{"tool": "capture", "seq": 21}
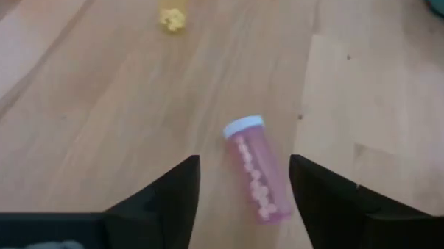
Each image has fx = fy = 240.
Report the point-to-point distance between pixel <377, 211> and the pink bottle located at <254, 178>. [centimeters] Approximately 9.9 centimeters.
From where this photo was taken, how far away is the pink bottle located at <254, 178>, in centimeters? Approximately 15.5 centimeters.
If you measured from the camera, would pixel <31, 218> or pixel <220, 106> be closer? Pixel <31, 218>.
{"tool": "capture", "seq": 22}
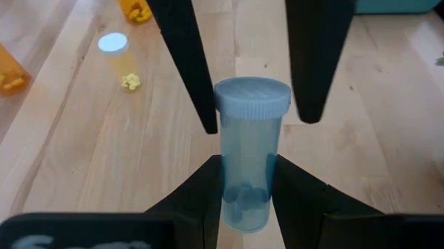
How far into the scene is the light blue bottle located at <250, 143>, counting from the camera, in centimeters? Approximately 8.2 centimeters.
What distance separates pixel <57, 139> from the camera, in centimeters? Approximately 23.5 centimeters.
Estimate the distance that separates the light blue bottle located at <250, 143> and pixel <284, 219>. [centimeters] Approximately 3.0 centimeters.
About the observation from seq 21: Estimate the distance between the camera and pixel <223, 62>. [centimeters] Approximately 19.1 centimeters.
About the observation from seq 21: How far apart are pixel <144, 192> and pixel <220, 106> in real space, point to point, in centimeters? Approximately 11.3 centimeters.
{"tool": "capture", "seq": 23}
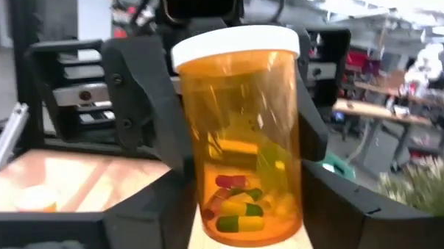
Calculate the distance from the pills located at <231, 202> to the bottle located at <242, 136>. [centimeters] Approximately 2.3 centimeters.
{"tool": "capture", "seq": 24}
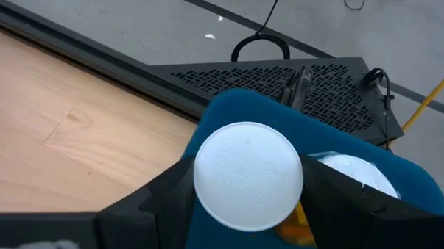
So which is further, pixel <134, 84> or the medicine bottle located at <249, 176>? Pixel <134, 84>.
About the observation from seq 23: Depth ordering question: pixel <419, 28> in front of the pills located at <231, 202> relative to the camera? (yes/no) No.
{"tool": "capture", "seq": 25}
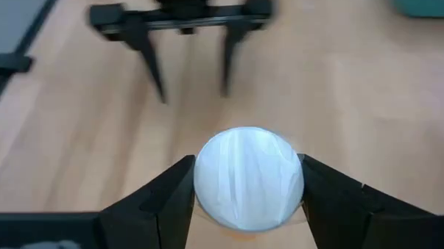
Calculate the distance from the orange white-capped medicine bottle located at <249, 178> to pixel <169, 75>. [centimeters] Approximately 25.0 centimeters.
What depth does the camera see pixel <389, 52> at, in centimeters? Approximately 33.4 centimeters.
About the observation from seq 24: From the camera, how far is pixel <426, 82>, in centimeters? Approximately 147.8 centimeters.
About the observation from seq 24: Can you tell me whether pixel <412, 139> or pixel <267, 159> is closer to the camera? Pixel <267, 159>.
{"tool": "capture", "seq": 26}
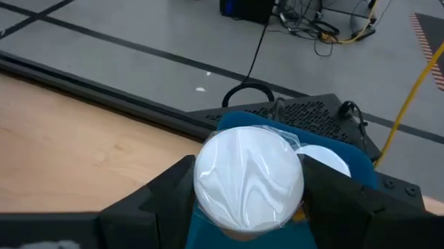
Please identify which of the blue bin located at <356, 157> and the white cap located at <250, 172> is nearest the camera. The white cap.
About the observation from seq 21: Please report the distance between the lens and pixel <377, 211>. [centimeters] Approximately 5.8 centimeters.
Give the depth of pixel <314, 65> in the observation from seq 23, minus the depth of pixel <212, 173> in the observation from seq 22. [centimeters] 8.0 centimeters.
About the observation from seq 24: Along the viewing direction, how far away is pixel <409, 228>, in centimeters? Approximately 4.8 centimeters.
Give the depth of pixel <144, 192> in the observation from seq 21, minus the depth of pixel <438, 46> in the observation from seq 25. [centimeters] -27.1 centimeters.
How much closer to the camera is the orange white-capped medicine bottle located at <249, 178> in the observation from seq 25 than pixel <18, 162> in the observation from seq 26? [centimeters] 12.7 centimeters.
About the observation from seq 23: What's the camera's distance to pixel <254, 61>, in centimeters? Approximately 7.6 centimeters.
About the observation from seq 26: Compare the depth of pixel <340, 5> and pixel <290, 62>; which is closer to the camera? Pixel <290, 62>.
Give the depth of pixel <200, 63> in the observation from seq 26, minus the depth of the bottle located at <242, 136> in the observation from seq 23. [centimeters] 163.4 centimeters.
